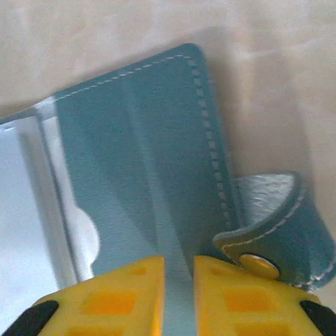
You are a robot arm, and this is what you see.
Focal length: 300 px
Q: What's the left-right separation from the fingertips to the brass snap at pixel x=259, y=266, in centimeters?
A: Right: 2.0 centimeters
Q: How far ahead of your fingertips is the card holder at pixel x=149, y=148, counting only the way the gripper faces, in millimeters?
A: 14 millimeters
